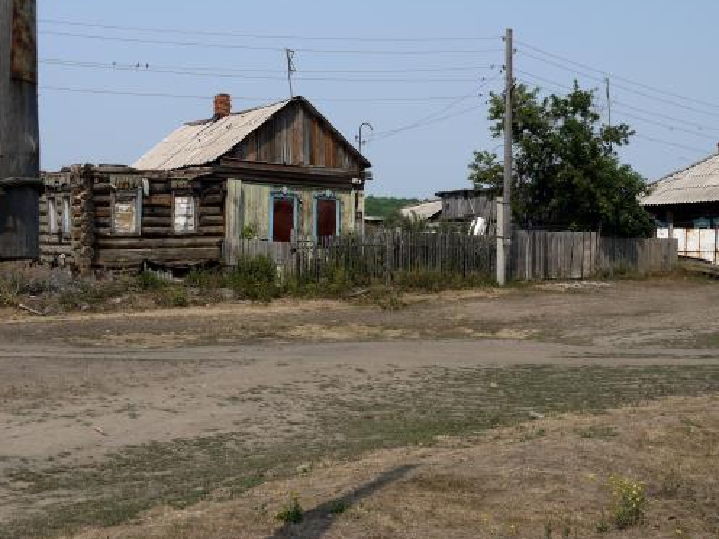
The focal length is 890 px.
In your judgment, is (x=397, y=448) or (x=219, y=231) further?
(x=219, y=231)

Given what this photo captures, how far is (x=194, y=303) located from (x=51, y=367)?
9.41 m

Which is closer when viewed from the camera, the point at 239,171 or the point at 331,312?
the point at 331,312

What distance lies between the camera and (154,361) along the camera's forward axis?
43.0 ft

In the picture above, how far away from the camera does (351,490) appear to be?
5.78m

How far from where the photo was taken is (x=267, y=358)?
45.6 feet

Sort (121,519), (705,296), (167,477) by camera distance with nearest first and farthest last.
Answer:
(121,519) < (167,477) < (705,296)

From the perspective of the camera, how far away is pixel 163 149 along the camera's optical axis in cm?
3098

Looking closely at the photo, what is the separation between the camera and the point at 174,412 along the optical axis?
9.70 metres

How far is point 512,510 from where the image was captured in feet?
17.7

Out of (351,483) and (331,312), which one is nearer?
(351,483)

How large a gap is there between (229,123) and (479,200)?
18.8 meters

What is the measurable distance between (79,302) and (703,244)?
26.2m

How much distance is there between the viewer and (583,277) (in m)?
29.5

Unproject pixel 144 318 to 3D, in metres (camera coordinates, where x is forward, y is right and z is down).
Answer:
(18.82, -4.52, 1.02)

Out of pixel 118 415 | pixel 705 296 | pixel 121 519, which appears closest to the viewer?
pixel 121 519

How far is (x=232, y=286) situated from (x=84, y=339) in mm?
7248

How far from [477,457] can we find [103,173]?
1903cm

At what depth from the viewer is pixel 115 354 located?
13934mm

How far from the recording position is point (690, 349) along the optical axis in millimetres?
16745

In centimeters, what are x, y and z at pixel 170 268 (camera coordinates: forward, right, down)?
(2497, -528, -2)

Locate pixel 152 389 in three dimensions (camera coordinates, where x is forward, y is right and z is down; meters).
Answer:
(10.98, -2.53, 1.47)

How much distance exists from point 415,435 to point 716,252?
3070 centimetres
